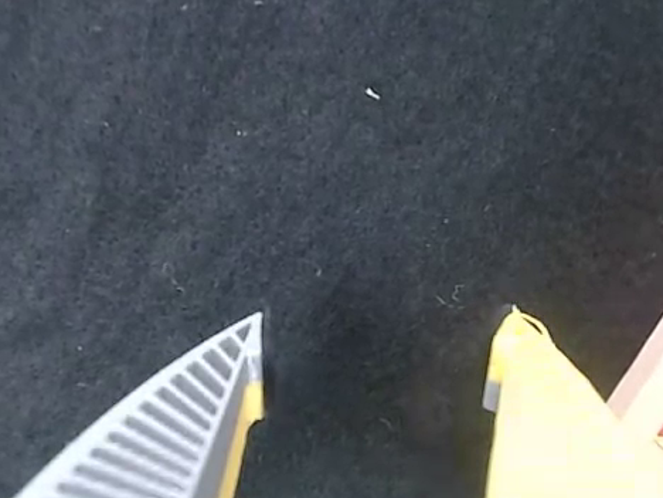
the spot at 231,126 depth from viewpoint (meters) = 0.146
d(the spot at 373,73, the spot at 344,366) (meters) = 0.068
the spot at 336,139 camera distance (meters) = 0.149
the spot at 554,329 depth (from camera) (meters) = 0.157
